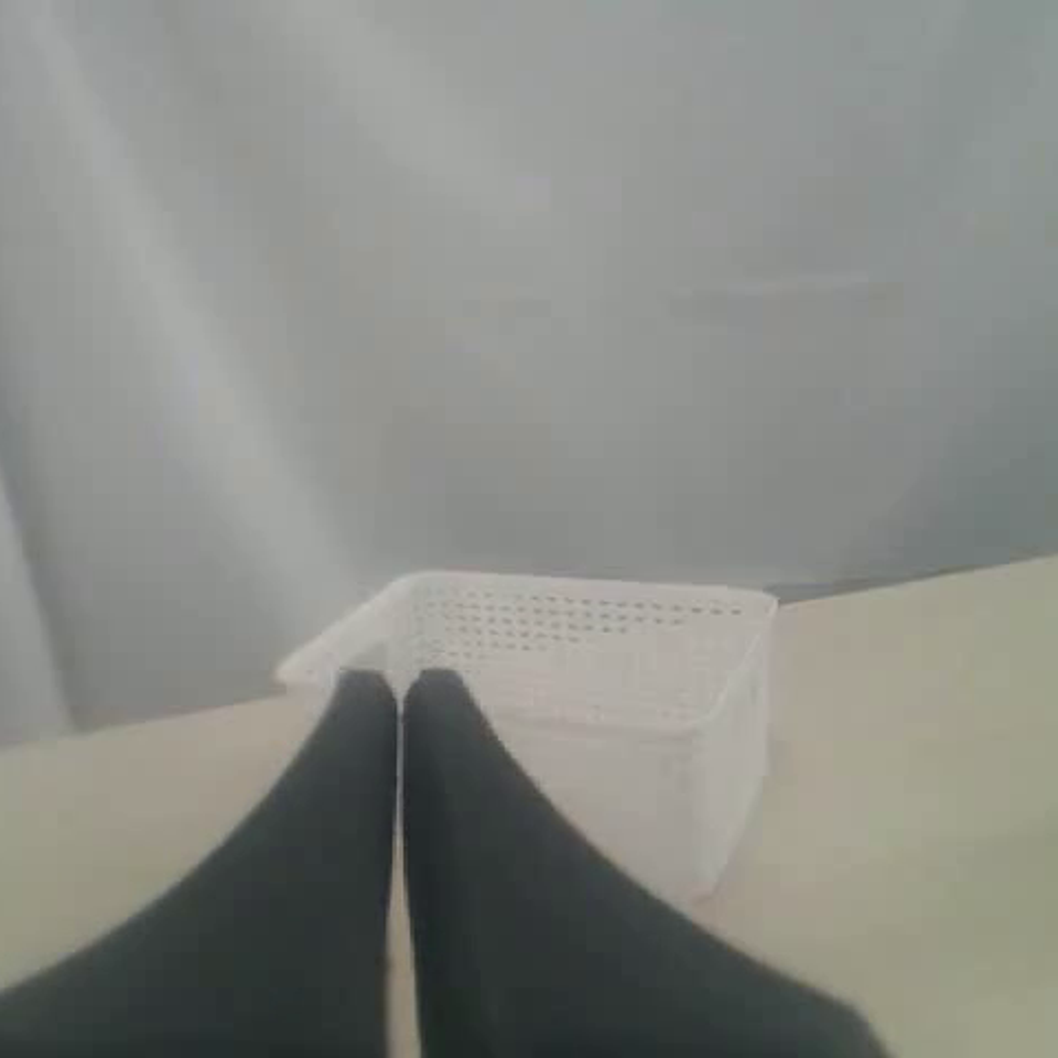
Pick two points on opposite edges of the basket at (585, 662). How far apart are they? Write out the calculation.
True size ≈ 24.2 cm
Edges: (407, 575), (763, 773)
Size in the image = √((763 − 407)² + (773 − 575)²) = 407 px
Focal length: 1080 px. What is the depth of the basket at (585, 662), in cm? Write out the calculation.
Depth = focal length × true size / size in the image = 1080 × 24.2 / 407 = 64.2 cm
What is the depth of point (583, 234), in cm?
96.9
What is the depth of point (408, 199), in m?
0.942
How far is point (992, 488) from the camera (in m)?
1.062
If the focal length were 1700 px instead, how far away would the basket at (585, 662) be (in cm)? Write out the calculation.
Depth = focal length × true size / size in the image = 1700 × 24.2 / 407 = 101.1 cm
